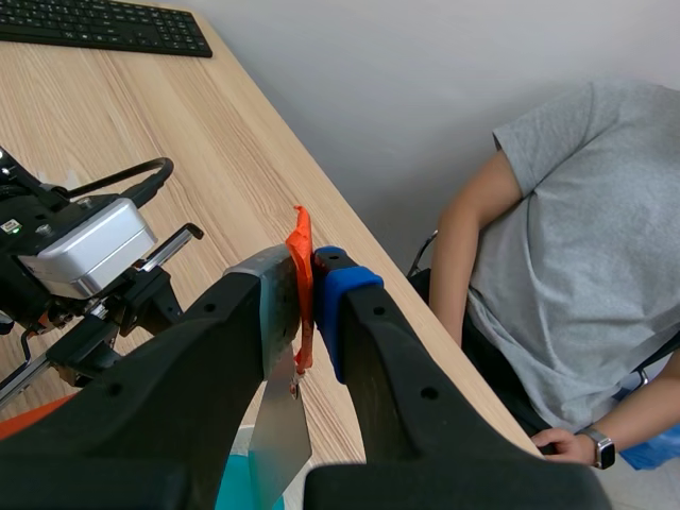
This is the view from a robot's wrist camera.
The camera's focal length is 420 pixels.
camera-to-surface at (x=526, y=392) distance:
69.9 centimeters
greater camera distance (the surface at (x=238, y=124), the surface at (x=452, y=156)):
The surface at (x=452, y=156)
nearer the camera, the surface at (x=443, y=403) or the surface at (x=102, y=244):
The surface at (x=443, y=403)
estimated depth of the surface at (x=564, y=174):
70.1 centimeters
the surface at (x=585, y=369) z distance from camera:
71.7 centimeters
